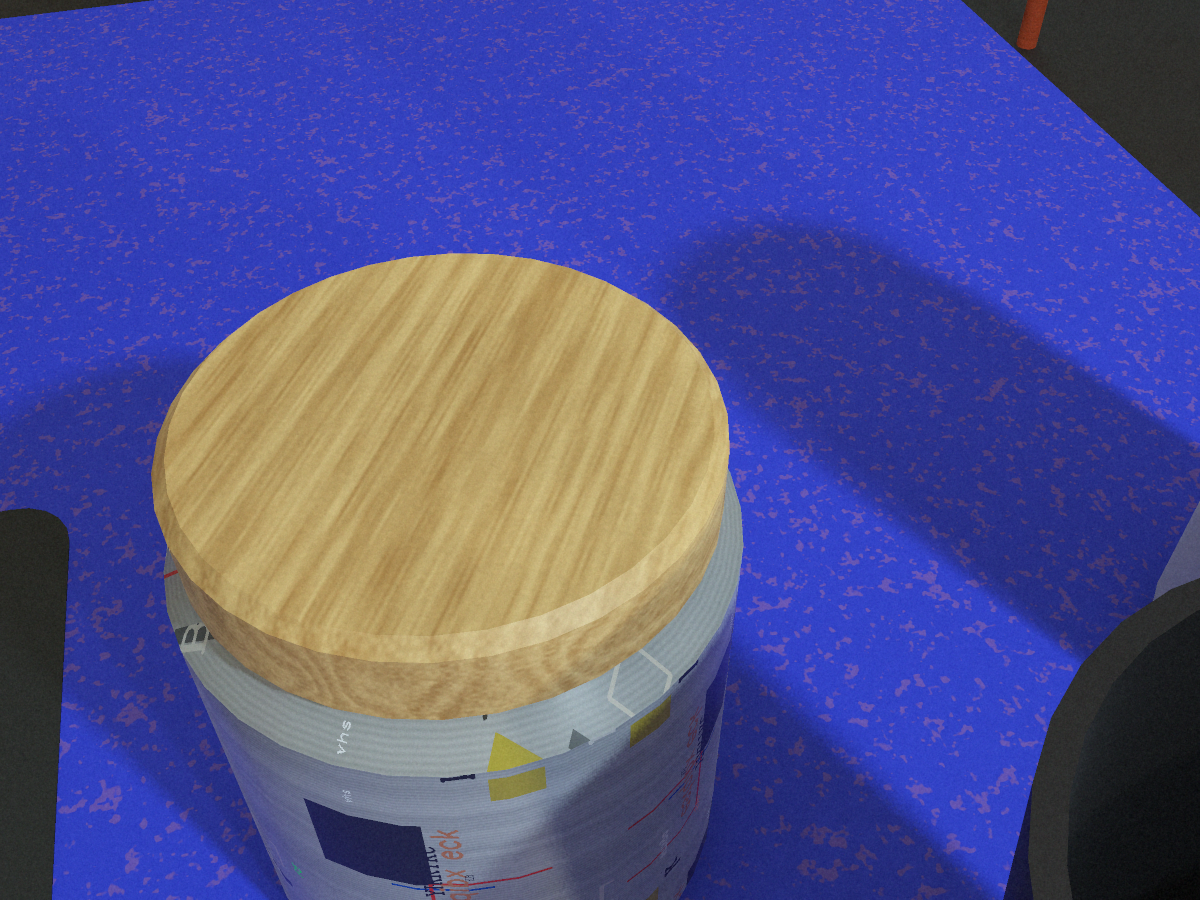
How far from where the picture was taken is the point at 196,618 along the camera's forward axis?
0.490 ft

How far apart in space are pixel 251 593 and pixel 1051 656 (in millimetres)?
169

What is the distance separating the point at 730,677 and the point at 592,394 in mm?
102

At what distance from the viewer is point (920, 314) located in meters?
0.32

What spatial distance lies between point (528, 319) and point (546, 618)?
50mm

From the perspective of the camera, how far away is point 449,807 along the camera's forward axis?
0.466 feet

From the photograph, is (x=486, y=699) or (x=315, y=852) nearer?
(x=486, y=699)

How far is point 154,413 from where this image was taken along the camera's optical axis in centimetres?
29.0

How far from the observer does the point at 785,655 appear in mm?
240

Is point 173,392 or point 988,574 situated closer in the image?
point 988,574

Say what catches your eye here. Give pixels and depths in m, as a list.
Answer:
- jar (459,581): 0.132 m

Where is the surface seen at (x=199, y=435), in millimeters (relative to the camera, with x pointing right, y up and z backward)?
(-49, 2, -148)

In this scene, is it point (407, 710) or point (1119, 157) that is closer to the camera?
point (407, 710)

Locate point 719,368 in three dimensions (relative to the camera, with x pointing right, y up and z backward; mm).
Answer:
(30, 20, -300)

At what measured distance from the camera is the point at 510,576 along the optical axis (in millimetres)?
132

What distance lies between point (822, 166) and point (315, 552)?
0.883 feet

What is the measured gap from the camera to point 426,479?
0.14 m

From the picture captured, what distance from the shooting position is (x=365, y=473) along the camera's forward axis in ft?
0.47
